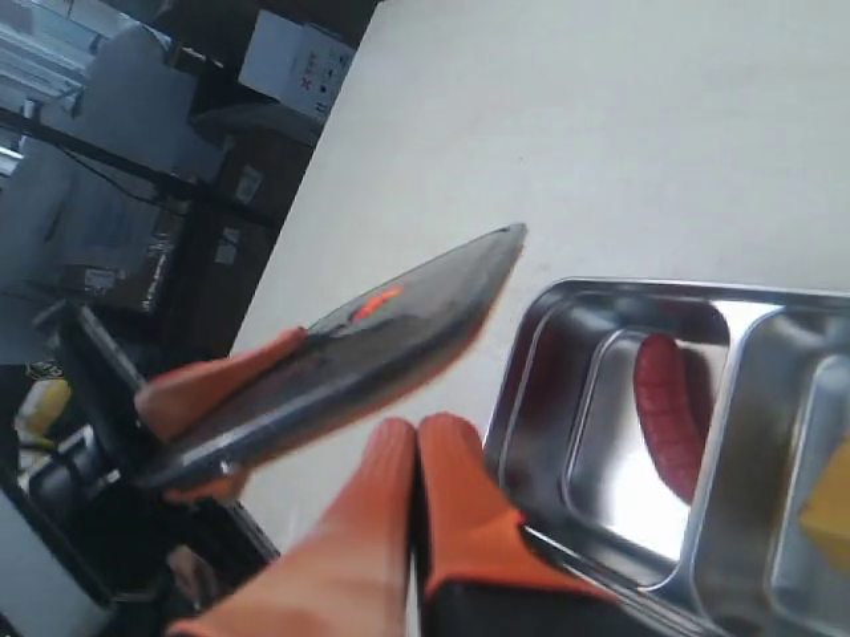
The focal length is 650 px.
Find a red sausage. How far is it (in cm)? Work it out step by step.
Location: (671, 434)
Opposite edges: (642, 425), (691, 413)
Apparent size = √((691 − 642)² + (425 − 413)²) = 50 px
Real size ≈ 2.6 cm
Distance = focal length × real size / apparent size = 650 × 2.6 / 50 = 33.8 cm
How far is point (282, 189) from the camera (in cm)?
185.7
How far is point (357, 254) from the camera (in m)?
0.759
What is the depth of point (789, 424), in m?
0.318
